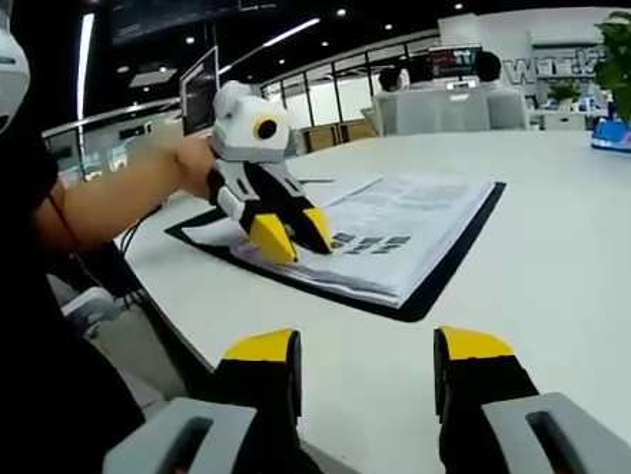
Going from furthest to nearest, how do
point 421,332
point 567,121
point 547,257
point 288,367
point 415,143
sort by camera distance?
point 567,121, point 415,143, point 547,257, point 421,332, point 288,367

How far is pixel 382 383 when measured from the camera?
0.138 metres

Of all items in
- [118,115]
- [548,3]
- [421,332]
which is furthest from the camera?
[118,115]

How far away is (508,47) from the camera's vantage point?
3426 millimetres

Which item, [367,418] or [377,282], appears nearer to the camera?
[367,418]

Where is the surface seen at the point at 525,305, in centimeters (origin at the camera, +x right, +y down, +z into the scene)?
(12.8, 4.8, 15.1)

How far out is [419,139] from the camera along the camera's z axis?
3.394 ft

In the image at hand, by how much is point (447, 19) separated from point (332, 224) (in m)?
5.664

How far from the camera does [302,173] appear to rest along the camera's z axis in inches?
30.50

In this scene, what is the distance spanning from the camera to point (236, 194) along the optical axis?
27.1 centimetres

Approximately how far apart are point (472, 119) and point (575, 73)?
4055 mm

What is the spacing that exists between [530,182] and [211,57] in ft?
2.735

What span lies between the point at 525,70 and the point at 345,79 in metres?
3.408

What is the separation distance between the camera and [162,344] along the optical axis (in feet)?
1.262

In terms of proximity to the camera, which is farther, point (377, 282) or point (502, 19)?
point (502, 19)

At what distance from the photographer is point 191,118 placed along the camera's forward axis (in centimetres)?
90.6

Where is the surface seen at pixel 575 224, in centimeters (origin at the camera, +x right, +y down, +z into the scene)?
(25.4, -0.5, 21.5)

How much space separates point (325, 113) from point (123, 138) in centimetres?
433.2

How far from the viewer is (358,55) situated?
5049 mm

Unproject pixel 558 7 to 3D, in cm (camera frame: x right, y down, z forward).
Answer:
(374.5, -361.9, 250.2)

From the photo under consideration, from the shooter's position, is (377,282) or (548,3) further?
(548,3)

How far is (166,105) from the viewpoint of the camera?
530.0cm

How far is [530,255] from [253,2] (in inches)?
38.44
